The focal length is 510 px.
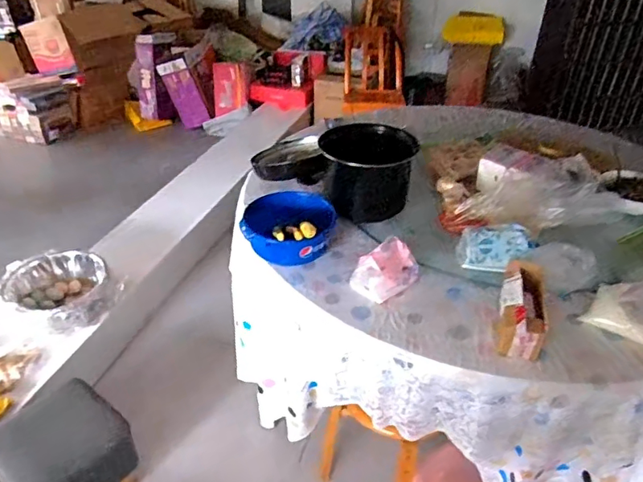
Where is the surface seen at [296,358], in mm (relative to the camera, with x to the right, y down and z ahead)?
(-54, 259, 1126)

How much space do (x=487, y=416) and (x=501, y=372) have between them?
0.314ft

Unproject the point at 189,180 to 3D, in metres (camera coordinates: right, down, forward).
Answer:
(-0.725, -0.333, 2.804)

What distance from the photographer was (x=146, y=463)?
1.432 metres

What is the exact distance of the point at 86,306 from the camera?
61.72 inches

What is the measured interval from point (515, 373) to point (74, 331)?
1.285 m

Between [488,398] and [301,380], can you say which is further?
[301,380]

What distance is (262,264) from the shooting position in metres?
1.142

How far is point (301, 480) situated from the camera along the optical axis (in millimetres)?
1482

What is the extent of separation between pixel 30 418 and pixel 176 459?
15.81 inches

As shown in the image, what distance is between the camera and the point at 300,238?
40.62 inches

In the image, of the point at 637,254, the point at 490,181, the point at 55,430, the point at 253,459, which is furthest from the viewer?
the point at 253,459

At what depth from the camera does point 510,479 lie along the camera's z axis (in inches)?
41.79

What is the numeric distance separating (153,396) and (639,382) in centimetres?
126.3

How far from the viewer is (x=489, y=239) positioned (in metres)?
1.035

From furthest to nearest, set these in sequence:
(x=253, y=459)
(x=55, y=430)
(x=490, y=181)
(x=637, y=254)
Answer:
(x=253, y=459) > (x=55, y=430) > (x=490, y=181) > (x=637, y=254)

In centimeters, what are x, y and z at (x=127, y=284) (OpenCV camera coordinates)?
(-65.3, 14.7, 172.1)

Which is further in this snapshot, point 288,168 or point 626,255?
point 288,168

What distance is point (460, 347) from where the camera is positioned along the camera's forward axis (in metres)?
0.915

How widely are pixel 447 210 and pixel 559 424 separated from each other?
1.627 feet

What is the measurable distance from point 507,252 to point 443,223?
0.609 ft

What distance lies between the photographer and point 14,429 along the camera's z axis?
131.6 cm

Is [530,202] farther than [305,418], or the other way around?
[305,418]
